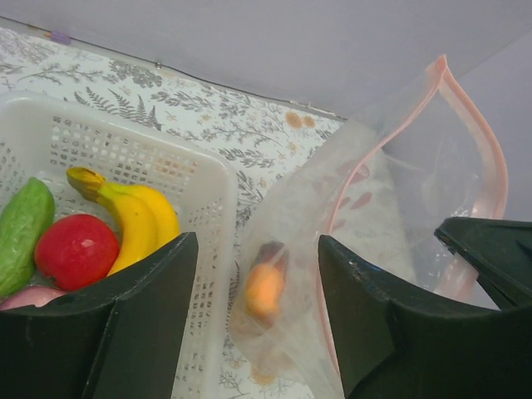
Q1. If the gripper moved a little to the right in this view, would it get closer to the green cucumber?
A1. no

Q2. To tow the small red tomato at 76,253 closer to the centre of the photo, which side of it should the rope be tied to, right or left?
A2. right

